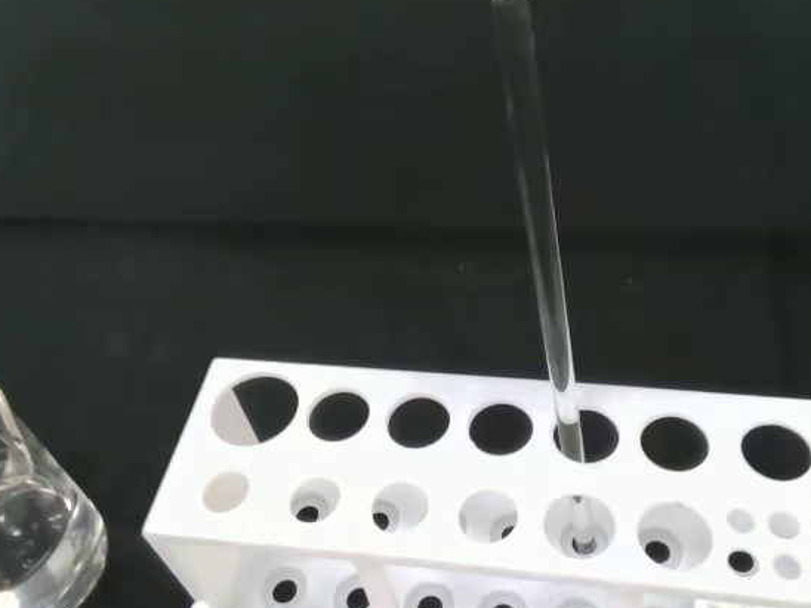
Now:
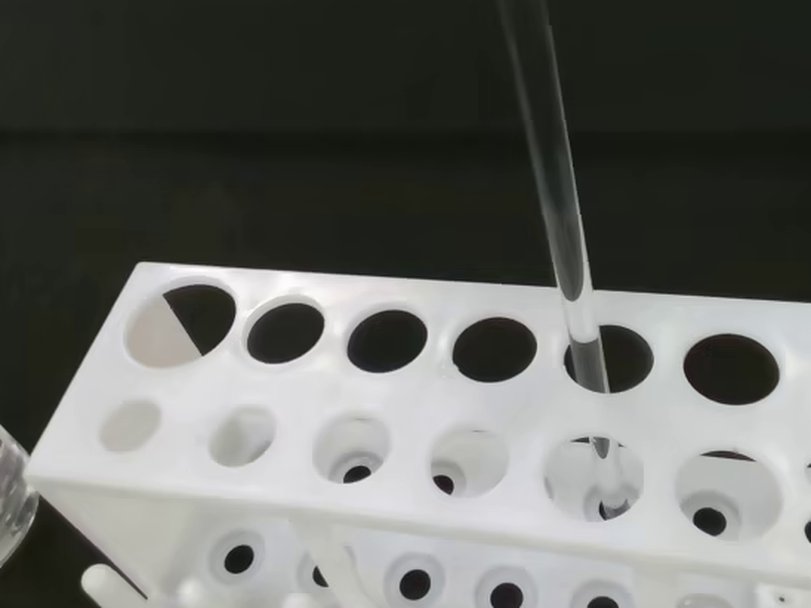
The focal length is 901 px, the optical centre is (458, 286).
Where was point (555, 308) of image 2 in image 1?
[546, 396]
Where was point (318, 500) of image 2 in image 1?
[378, 547]
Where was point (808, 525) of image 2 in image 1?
[730, 556]
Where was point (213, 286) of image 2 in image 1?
[277, 378]
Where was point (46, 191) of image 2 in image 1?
[84, 273]
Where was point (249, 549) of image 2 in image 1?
[292, 583]
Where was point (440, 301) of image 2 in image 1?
[457, 391]
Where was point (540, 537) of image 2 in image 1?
[543, 571]
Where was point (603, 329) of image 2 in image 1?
[581, 413]
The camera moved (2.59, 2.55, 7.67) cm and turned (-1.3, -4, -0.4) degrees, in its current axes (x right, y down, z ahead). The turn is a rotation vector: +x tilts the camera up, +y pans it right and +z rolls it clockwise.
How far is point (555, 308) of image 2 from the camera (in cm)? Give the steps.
Match in image 1: (546, 396)
Lens distortion: small
Without the rotation = (546, 396) rotated by (1.3, 4, 0.4) degrees = (609, 377)
Parallax in y = 377 - 308 = 69 px
Pixels from centre = 377 - 286 = 91 px
Depth = (focal length × move down - pixels from centre × move ahead) / parallax = (901 × 2.55 - 91 × 7.67) / 69 = (2297.55 - 697.97) / 69 = 1599.58 / 69 = 23.2 cm
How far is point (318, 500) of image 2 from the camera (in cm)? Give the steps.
Match in image 1: (378, 547)
Lens distortion: small
Without the rotation = (378, 547) rotated by (1.3, 4, 0.4) degrees = (440, 524)
Parallax in x = 440 - 318 = 122 px
Pixels from centre = 440 - 458 = -18 px
Depth = (focal length × move right - pixels from centre × move ahead) / parallax = (901 × 2.59 - (-18) × 7.67) / 122 = (2333.59 - (-138.06)) / 122 = 2471.65 / 122 = 20.3 cm
